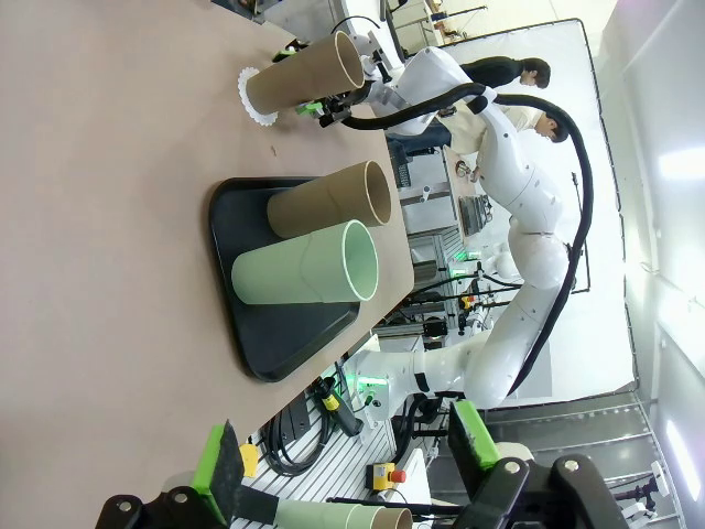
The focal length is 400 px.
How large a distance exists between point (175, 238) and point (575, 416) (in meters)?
4.10

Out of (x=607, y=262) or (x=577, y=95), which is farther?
(x=607, y=262)

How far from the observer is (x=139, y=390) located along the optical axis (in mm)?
322

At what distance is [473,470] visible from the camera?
0.11m

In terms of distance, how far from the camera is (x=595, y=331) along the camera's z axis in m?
2.81

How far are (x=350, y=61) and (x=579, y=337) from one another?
122.40 inches

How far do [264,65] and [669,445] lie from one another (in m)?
3.99

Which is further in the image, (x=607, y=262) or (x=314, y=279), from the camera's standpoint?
(x=607, y=262)

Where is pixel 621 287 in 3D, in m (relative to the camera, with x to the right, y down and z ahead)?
(2.158, 0.131, 2.716)

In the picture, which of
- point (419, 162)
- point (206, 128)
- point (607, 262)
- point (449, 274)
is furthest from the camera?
point (607, 262)

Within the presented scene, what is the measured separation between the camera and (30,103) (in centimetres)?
23.6

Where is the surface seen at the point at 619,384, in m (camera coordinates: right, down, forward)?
(2.393, 1.017, 2.942)

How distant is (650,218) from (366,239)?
3.48 m

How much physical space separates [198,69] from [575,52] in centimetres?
279.3

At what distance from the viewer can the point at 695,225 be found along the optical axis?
213.4 cm

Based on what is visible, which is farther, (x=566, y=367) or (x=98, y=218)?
(x=566, y=367)

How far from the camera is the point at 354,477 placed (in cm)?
93.3

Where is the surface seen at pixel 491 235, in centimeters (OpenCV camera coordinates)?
(84.4, -21.5, 233.3)

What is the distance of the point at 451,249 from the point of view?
7.211ft

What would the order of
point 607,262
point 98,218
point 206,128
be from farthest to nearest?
point 607,262 → point 206,128 → point 98,218

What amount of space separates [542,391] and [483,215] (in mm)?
1378

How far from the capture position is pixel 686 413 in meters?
2.30

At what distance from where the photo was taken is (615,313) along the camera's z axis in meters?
2.76
